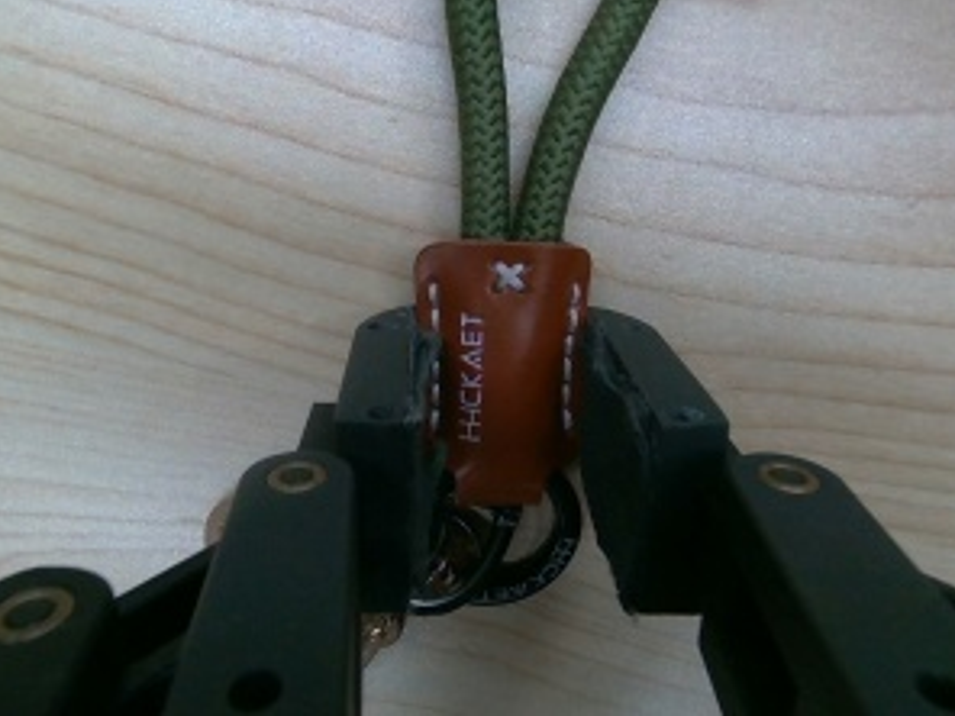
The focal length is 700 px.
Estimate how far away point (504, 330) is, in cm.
8.2
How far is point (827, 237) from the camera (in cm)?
10.7
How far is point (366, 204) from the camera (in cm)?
10.7
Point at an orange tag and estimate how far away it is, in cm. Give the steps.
Pixel: (498, 288)
Opposite edges: (503, 243), (503, 504)
Size in the image = 504 − 243 = 261 px
True size ≈ 3.2 cm
Distance from the camera = focal length × true size / size in the image = 700 × 3.2 / 261 = 8.6 cm
